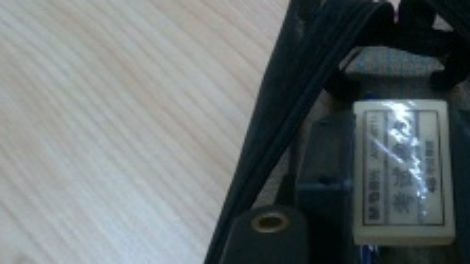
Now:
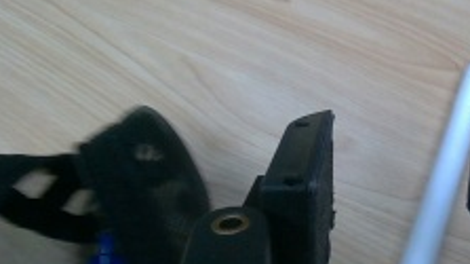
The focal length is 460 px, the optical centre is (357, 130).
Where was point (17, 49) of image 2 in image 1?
out of view
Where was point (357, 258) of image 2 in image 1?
out of view
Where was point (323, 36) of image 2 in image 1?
out of view
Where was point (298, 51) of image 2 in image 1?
out of view
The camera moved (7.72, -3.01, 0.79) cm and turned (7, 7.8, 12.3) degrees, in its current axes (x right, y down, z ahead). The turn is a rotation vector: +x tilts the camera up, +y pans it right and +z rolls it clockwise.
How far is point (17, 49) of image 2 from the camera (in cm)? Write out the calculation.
Same point in image 1: out of view, so can't triangulate
Estimated depth ≈ 23.5 cm
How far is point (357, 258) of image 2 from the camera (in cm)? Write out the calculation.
Same point in image 1: out of view, so can't triangulate
Estimated depth ≈ 18.0 cm
